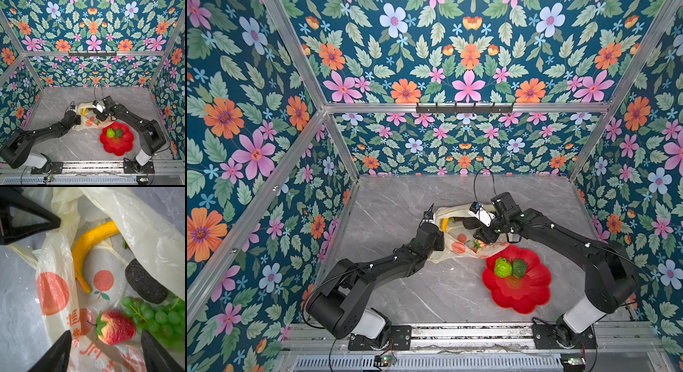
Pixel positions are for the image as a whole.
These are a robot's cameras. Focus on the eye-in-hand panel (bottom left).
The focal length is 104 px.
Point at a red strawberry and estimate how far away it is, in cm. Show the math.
Location: (116, 327)
Endpoints: (96, 319), (131, 338)
Apparent size = √((131 − 96)² + (338 − 319)²) = 40 px
True size ≈ 6.9 cm
Distance = focal length × true size / apparent size = 104 × 6.9 / 40 = 17.9 cm
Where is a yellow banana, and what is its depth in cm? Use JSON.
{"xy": [91, 241], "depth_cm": 21.2}
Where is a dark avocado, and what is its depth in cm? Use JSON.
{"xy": [145, 281], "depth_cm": 17.5}
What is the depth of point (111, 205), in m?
0.12
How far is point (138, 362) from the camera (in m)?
0.17
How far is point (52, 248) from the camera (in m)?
0.15
